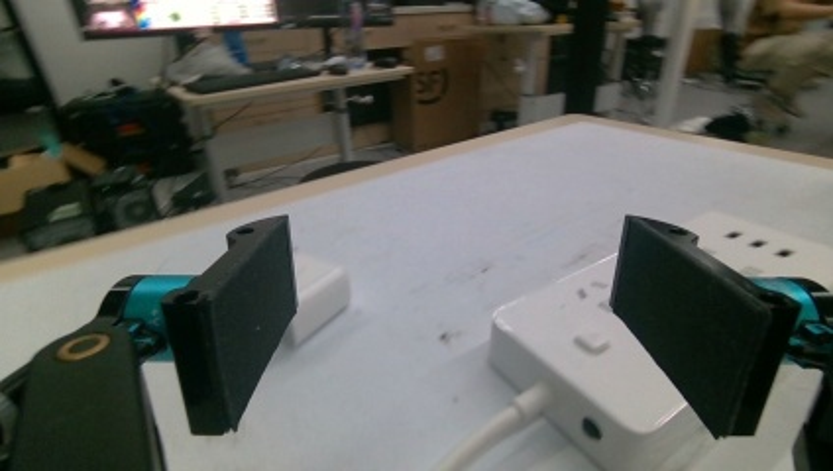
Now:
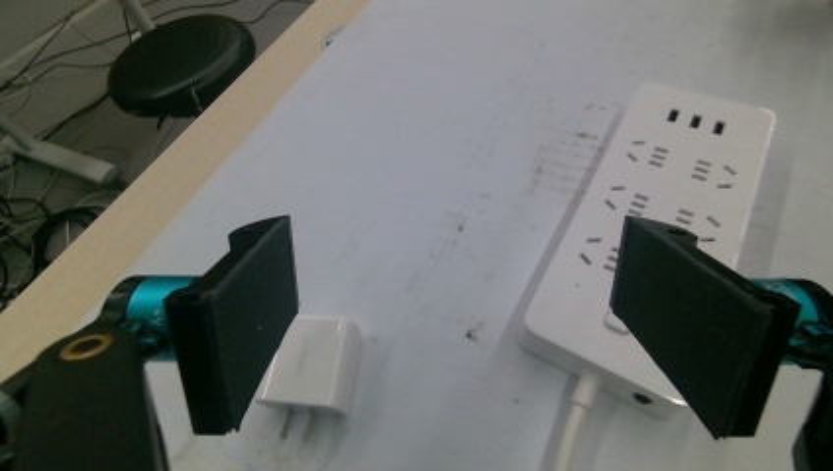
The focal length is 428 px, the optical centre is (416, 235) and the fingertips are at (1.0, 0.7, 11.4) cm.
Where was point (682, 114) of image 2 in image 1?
[743, 237]
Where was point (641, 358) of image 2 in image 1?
[606, 376]
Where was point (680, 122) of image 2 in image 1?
[739, 241]
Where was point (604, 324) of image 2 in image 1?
[575, 340]
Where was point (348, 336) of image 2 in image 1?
[334, 285]
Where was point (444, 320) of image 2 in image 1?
[428, 320]
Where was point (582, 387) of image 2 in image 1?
[527, 391]
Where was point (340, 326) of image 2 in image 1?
[332, 274]
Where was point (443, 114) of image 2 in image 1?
[514, 207]
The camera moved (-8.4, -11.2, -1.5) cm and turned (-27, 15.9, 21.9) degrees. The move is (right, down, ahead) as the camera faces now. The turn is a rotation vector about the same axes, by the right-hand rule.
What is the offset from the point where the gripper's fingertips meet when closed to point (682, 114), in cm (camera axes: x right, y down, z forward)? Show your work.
In image 1: (743, 237)
Lens distortion: small
Without the rotation = (743, 237) rotated by (27, -15.9, -21.9) degrees = (563, -69)
Shift in y = -69 - 114 = -183 px
Pixels from centre = -69 - 235 = -304 px
Depth = (focal length · move down - pixels from centre · move ahead) / shift = (428 · (-11.2) - (-304) · (-1.5)) / (-183) = (-4793.6 - 456) / (-183) = -5249.6 / (-183) = 28.7 cm
Right of the camera ≈ 18.0 cm
Down from the camera ≈ -8.2 cm
From the fingertips = (right, down, depth) - fingertips = (18.0, -8.2, 28.7) - (1.0, 0.7, 11.4) = (17.0, -8.9, 17.3) cm
Is that point where the fingertips would close? no
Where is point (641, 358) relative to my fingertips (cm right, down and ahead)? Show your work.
In image 1: (606, 376)
Lens distortion: small
Without the rotation = (606, 376) rotated by (27, -15.9, -21.9) degrees = (474, 117)
Shift in y = 117 - 358 = -241 px
Pixels from centre = 117 - 235 = -118 px
Depth = (focal length · move down - pixels from centre · move ahead) / shift = (428 · (-11.2) - (-118) · (-1.5)) / (-241) = (-4793.6 - 177) / (-241) = -4970.6 / (-241) = 20.6 cm
Right of the camera = (x - centre x) · depth / focal length = (641 - 416) · 20.6 / 428 = 10.8 cm
Down from the camera = (y - centre y) · depth / focal length = (358 - 235) · 20.6 / 428 = 5.9 cm
From the fingertips = (right, down, depth) - fingertips = (10.8, 5.9, 20.6) - (1.0, 0.7, 11.4) = (9.8, 5.2, 9.2) cm
Is that point where the fingertips would close? no
